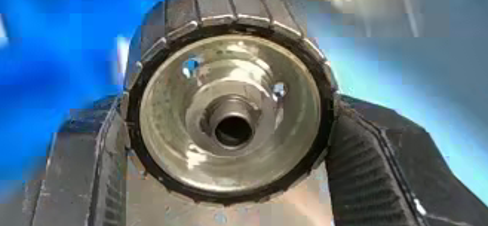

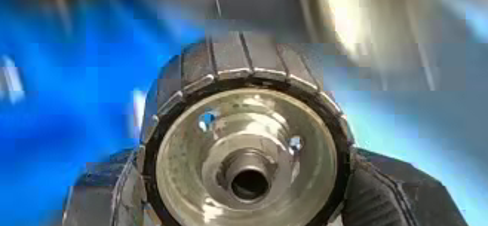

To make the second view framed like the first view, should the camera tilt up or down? Down
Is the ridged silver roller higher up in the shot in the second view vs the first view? No
